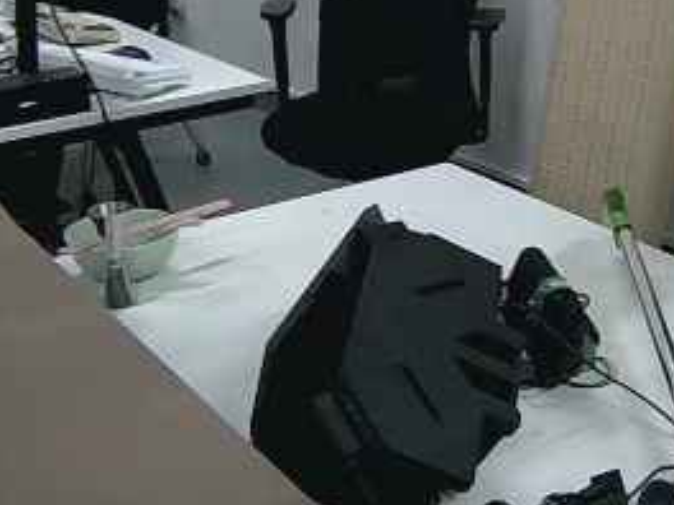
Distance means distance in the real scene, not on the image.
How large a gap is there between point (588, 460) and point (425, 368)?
20.8cm

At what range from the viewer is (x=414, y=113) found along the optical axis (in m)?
3.109

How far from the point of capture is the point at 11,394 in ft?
3.247

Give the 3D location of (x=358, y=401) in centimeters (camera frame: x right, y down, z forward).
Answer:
(1.7, 11.0, 88.1)

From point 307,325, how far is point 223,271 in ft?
1.596

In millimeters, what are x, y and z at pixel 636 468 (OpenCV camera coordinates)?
(260, 187, 1019)

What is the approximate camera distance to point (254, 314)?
1.338 metres

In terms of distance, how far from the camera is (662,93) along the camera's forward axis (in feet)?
8.687

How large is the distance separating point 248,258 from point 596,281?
1.415 feet

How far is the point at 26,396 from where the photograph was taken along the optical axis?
0.988 m

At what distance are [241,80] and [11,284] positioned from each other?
1.178 meters

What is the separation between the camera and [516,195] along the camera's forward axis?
1.659m

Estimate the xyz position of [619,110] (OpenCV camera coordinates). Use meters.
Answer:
(0.669, -0.336, 2.749)

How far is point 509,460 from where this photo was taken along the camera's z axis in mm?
1041

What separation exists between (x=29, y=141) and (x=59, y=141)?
5.4 centimetres

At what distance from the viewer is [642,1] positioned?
2.654 m

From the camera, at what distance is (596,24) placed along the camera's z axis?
9.070 ft
